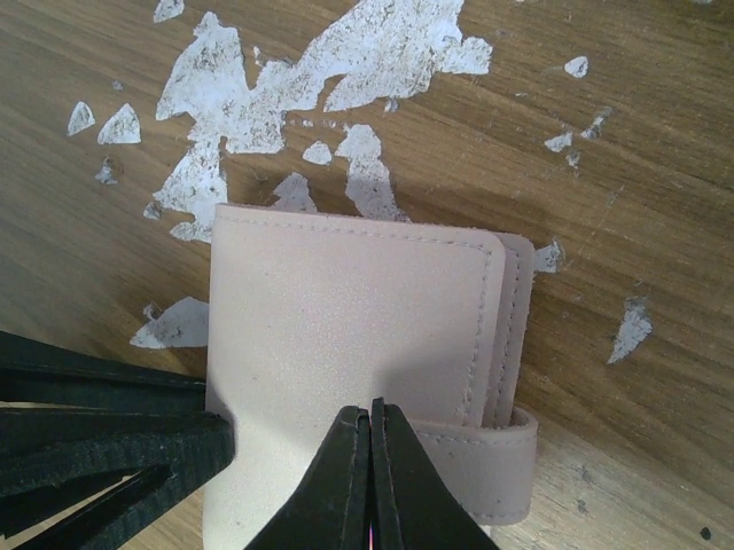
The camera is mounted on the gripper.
Between the point at column 209, row 97 and the point at column 705, row 222, the greater distance from the camera belongs to the point at column 209, row 97.
Of the point at column 493, row 340 and the point at column 376, row 155, the one in front from the camera's view is the point at column 493, row 340.
Seen from the camera, the point at column 293, row 186 lies at a depth of 12.0 centimeters.
Between the point at column 530, row 262 and the point at column 49, row 83, the one that lies farther from the camera is the point at column 49, row 83.
In the real scene, the point at column 376, row 155 and the point at column 705, row 222 are separated by 7.3 centimeters, point to point.
